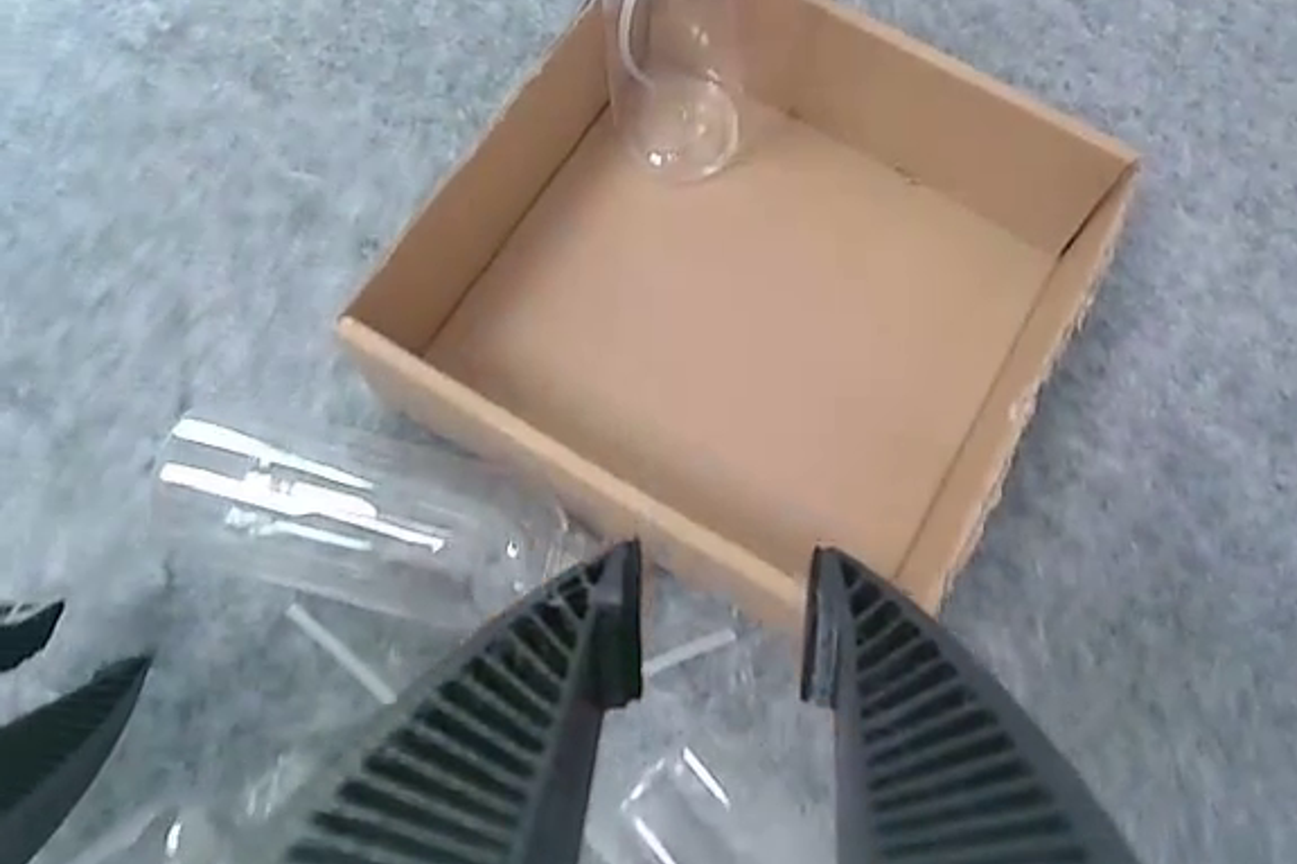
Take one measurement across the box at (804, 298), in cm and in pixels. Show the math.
Actual size ≈ 17.1 cm
Opposite edges: (508, 105), (1020, 439)
Size in the image = sqrt((1020 - 508)^2 + (439 - 105)^2) = 611 px
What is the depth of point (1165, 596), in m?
0.295
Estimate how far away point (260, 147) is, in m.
0.333
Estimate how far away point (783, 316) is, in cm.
32.3
